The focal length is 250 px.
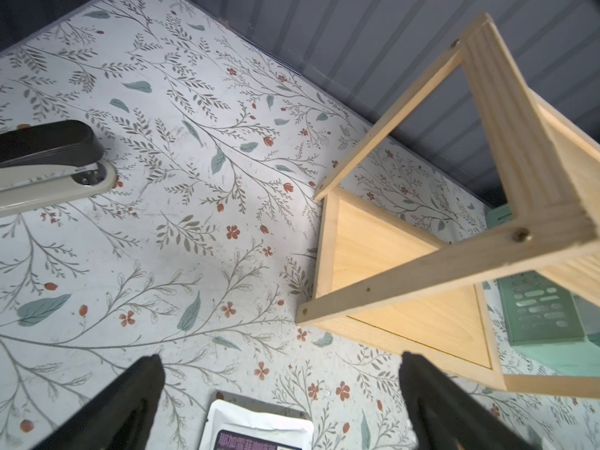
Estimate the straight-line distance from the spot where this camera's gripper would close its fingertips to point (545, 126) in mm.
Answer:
155

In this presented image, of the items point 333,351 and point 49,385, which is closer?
point 49,385

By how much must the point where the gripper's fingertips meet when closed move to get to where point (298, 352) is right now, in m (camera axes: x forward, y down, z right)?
(0.167, 0.073, 0.006)

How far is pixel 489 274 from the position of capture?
12.5cm

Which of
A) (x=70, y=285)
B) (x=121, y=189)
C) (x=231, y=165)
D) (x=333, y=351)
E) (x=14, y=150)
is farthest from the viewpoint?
(x=231, y=165)

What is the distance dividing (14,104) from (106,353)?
243 mm

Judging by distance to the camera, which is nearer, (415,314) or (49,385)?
(49,385)

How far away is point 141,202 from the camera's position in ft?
0.800

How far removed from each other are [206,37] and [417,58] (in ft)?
1.164

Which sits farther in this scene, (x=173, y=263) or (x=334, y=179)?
(x=334, y=179)

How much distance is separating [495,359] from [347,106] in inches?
18.43

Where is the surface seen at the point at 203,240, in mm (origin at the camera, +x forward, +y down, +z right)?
(259, 16, -103)

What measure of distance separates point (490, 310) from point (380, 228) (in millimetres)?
254

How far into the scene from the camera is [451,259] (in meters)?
0.141

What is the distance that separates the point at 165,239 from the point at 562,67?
0.615m

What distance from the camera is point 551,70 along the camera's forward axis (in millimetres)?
432

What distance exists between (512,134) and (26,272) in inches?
13.14

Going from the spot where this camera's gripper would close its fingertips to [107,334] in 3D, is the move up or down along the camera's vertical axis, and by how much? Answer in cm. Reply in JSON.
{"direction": "down", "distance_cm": 3.3}

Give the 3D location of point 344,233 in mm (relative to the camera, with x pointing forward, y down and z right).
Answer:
(331, 10, 55)

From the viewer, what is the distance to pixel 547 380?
32.0 cm

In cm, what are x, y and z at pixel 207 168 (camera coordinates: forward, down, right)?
(29.6, -6.3, -11.3)

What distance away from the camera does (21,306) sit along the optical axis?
172 millimetres

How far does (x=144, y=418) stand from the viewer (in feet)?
0.275

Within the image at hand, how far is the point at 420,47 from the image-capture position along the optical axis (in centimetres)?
44.0

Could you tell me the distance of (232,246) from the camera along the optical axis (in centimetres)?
27.3

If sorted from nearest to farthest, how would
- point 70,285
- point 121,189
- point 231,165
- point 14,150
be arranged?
point 14,150 → point 70,285 → point 121,189 → point 231,165

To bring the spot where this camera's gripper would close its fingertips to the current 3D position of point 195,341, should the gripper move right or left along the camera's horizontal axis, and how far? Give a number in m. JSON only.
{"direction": "left", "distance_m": 0.086}
